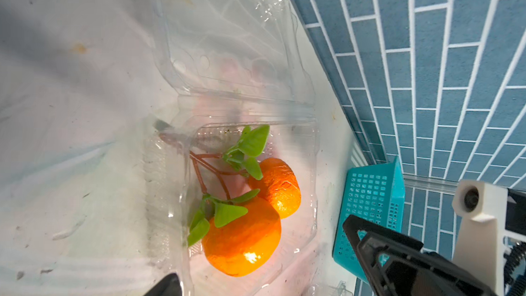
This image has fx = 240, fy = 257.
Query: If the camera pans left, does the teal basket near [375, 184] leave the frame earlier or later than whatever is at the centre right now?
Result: earlier
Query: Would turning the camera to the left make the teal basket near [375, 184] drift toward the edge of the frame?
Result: yes
